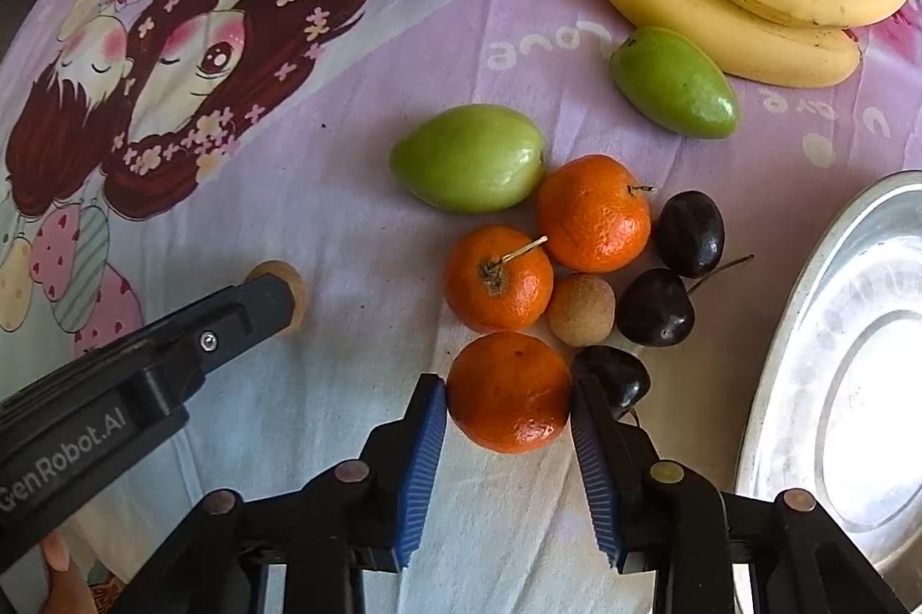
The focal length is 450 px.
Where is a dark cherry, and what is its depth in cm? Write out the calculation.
Pixel: (656, 315)
Edge pixels: (655, 268), (655, 346)
Apparent size = 346 − 268 = 78 px
Actual size ≈ 2.8 cm
Depth = focal length × actual size ÷ apparent size = 450 × 2.8 ÷ 78 = 16.2 cm
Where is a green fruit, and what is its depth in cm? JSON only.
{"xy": [476, 159], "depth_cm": 14.4}
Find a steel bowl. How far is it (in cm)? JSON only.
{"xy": [831, 408], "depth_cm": 15.7}
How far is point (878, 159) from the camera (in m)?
0.168
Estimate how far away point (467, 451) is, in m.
0.159
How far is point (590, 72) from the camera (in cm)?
17.8
